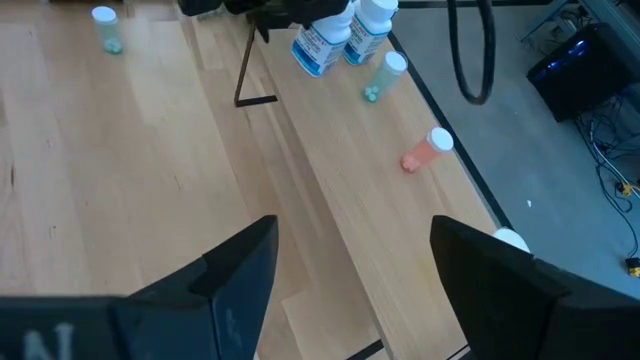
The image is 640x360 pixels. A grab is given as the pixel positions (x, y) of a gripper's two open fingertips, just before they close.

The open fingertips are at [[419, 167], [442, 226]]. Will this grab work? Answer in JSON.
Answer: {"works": false, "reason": "finger_hits_object"}

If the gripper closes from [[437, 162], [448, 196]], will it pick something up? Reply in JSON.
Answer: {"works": false, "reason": "finger_hits_object"}

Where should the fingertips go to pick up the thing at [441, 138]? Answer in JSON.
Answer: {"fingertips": [[410, 135], [439, 170]]}

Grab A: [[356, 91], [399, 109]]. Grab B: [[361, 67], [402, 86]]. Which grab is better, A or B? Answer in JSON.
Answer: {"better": "B", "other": "misses"}

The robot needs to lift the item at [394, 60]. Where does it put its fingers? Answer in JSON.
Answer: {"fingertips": [[365, 66], [399, 92]]}

